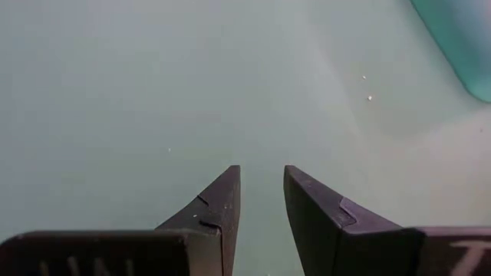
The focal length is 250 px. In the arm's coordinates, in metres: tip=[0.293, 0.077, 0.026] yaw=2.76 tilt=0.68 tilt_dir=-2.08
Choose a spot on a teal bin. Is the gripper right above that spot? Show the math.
Teal bin: at (456, 18)
Where the gripper would land: (256, 190)
Gap right in the image: about 0.148 m
Gap up in the image: about 0.125 m
Image right, in the arm's axes = (cos(yaw), sin(yaw)) = (cos(2.76), sin(2.76)) = (-0.928, 0.372)
Image up, in the arm's axes = (-sin(yaw), cos(yaw)) = (-0.372, -0.928)
Move = gap right * image right + gap up * image up = 0.148 * (-0.928, 0.372) + 0.125 * (-0.372, -0.928) = (-0.184, -0.061) m
Target = tip + move = (0.293, 0.077) + (-0.184, -0.061) = (0.109, 0.016) m
Distance to move = sqrt((-0.184)^2 + (-0.061)^2) = 0.194 m
Lined up (within 0.02 m)? 0.194 >= 0.02, so no
